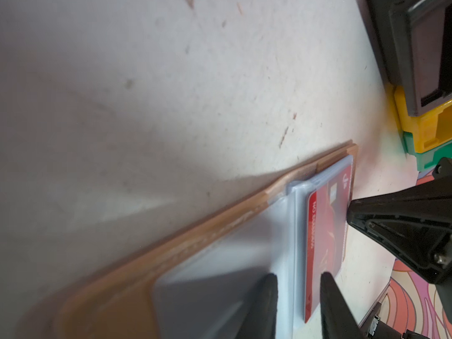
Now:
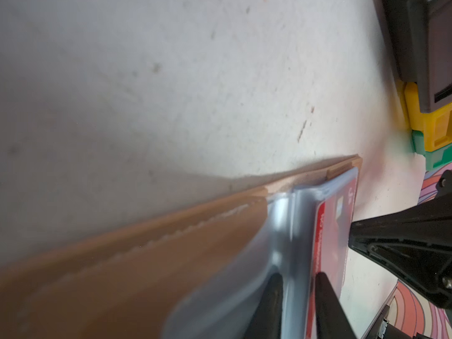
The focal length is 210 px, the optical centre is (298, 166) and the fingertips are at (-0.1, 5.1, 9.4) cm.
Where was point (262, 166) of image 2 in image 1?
[242, 172]
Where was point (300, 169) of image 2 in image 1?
[284, 170]
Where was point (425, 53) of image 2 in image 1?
[409, 61]
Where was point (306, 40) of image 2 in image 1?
[286, 49]
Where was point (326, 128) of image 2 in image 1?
[310, 133]
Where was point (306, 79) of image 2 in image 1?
[287, 87]
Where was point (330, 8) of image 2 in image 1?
[312, 18]
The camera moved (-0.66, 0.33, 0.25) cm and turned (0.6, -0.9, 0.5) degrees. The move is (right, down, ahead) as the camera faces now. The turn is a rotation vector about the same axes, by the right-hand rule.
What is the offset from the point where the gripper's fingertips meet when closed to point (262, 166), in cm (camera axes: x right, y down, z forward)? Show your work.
Same point in image 1: (242, 172)
Lens distortion: small
With the camera's turn undone = (242, 172) rotated by (-0.6, 0.9, -0.5) degrees = (246, 175)
Disparity in x = 246 - 262 = -16 px
Pixels from centre = 246 - 298 = -52 px
Depth = (focal length × move right - pixels from centre × move ahead) / disparity = (210 × (-0.66) - (-52) × 0.25) / (-16) = (-138.6 - (-13)) / (-16) = -125.6 / (-16) = 7.8 cm
Right of the camera = (x - centre x) × depth / focal length = (262 - 298) × 7.8 / 210 = -1.3 cm
Down from the camera = (y - centre y) × depth / focal length = (166 - 166) × 7.8 / 210 = 0.0 cm
From the fingertips = (right, down, depth) - fingertips = (-1.3, 0.0, 7.8) - (-0.1, 5.1, 9.4) = (-1.2, -5.1, -1.6) cm
Between the fingers? no
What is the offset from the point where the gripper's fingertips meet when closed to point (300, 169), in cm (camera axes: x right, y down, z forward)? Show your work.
Same point in image 1: (284, 170)
Lens distortion: small
With the camera's turn undone = (284, 170) rotated by (-0.6, 0.9, -0.5) degrees = (287, 172)
Disparity in x = 287 - 300 = -13 px
Pixels from centre = 287 - 298 = -11 px
Depth = (focal length × move right - pixels from centre × move ahead) / disparity = (210 × (-0.66) - (-11) × 0.25) / (-13) = (-138.6 - (-2.75)) / (-13) = -135.85 / (-13) = 10.4 cm
Right of the camera = (x - centre x) × depth / focal length = (300 - 298) × 10.4 / 210 = 0.1 cm
Down from the camera = (y - centre y) × depth / focal length = (169 - 166) × 10.4 / 210 = 0.1 cm
From the fingertips = (right, down, depth) - fingertips = (0.1, 0.1, 10.4) - (-0.1, 5.1, 9.4) = (0.2, -5.0, 1.0) cm
Between the fingers? no
